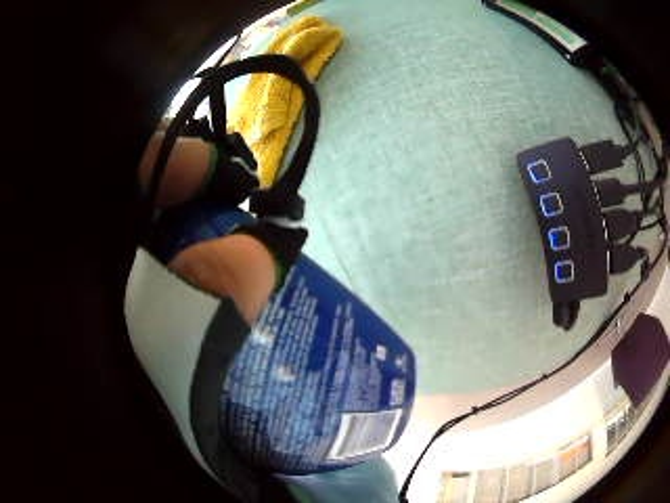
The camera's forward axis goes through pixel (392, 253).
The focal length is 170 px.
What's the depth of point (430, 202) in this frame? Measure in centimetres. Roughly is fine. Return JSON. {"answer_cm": 10}
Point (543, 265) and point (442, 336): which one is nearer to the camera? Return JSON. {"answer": "point (543, 265)"}
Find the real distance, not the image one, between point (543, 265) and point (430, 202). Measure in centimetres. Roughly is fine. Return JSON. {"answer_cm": 9}
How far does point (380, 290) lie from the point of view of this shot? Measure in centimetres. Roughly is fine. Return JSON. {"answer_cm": 14}
